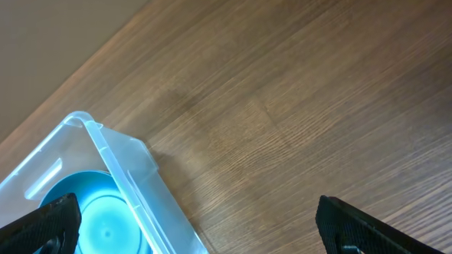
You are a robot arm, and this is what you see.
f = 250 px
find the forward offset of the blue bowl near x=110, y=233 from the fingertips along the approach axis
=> about 195 millimetres
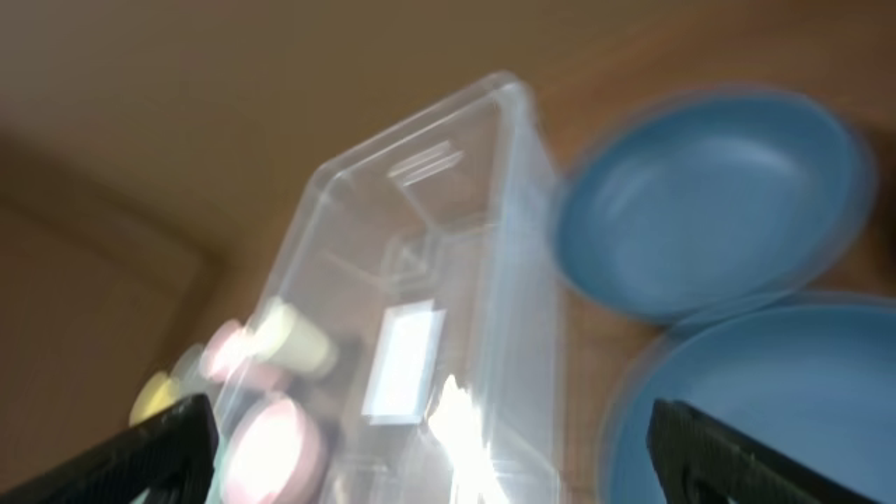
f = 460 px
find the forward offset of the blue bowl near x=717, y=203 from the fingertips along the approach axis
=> about 271 millimetres
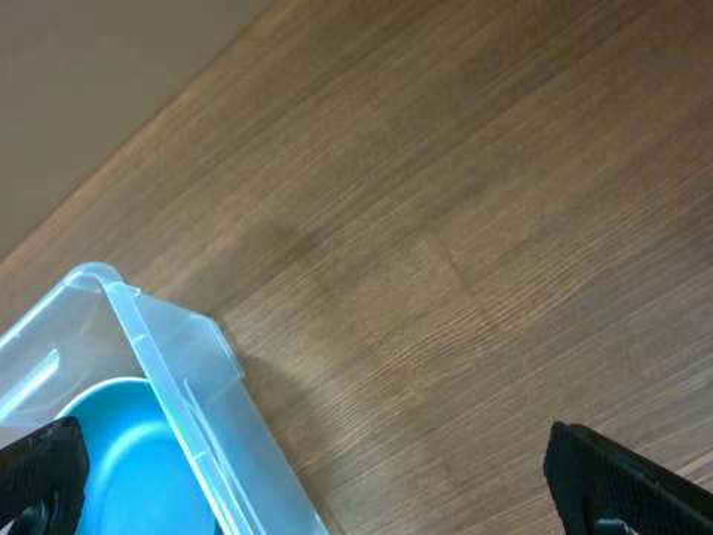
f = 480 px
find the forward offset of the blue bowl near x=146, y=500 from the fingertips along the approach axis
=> about 195 millimetres
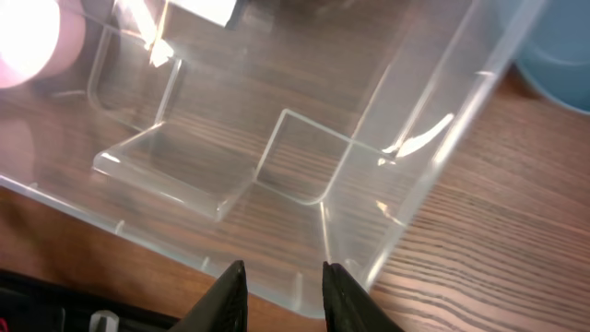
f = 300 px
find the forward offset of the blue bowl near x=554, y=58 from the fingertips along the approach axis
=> about 202 millimetres
